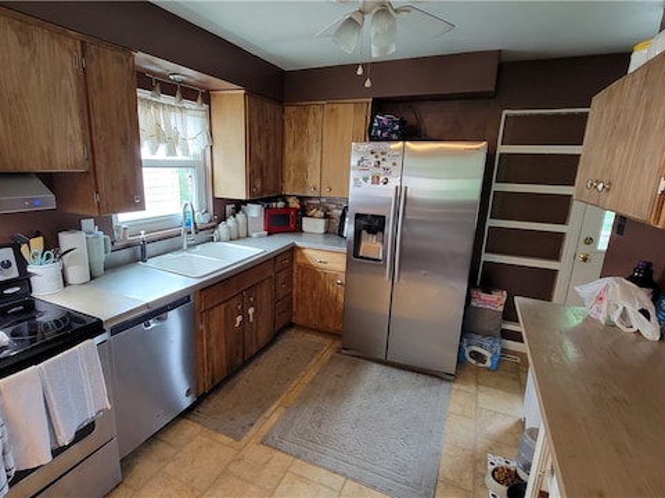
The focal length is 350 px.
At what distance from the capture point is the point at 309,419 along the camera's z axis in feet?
7.34

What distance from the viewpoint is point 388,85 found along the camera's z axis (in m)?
2.90

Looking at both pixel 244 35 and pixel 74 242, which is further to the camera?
pixel 244 35

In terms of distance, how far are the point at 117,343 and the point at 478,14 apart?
8.41 ft

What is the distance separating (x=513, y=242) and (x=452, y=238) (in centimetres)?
92

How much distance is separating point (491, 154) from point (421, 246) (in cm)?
110

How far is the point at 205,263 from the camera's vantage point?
249cm

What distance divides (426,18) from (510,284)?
2.39 m

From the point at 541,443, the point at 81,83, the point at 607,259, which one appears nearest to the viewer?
the point at 541,443

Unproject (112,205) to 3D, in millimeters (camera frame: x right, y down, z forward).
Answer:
(-1202, -238, 1837)

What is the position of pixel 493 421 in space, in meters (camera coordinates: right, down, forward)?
(1.03, 1.12, 2.35)

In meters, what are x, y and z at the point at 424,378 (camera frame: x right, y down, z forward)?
(0.71, 1.02, 2.81)

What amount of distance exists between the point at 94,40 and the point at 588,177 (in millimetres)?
2430

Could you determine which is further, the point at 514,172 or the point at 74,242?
the point at 514,172

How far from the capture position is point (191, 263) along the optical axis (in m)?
2.50

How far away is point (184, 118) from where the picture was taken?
103 inches

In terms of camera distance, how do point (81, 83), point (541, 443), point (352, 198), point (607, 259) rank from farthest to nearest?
point (352, 198), point (607, 259), point (81, 83), point (541, 443)

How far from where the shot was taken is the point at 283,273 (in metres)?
3.08

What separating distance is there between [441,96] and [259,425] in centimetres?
279

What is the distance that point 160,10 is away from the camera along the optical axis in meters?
1.89

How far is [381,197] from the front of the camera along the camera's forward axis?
106 inches

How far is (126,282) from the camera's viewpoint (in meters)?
1.94

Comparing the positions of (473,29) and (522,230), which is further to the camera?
(522,230)
